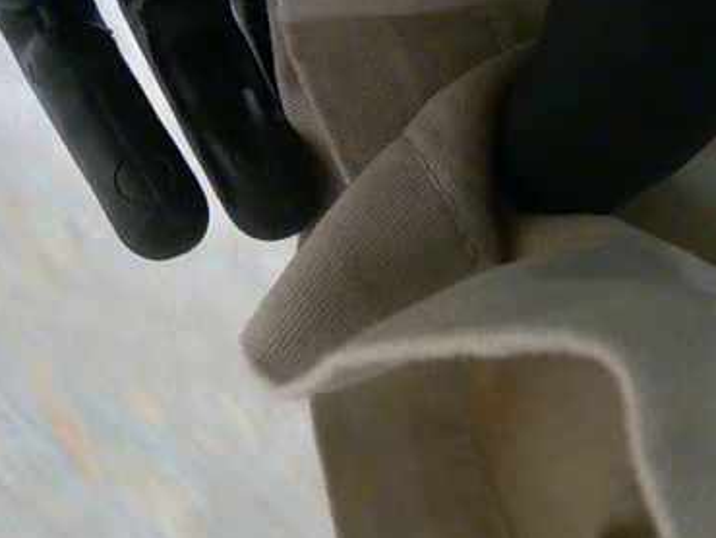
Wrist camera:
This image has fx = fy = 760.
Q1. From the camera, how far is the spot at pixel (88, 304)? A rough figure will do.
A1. 64 centimeters

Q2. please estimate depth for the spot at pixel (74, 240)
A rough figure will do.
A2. 66 centimeters

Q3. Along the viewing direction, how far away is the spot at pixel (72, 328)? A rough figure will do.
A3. 64 centimeters

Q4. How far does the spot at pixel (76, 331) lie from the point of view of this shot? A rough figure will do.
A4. 64 centimeters

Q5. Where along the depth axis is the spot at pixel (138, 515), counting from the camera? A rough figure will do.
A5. 59 centimeters

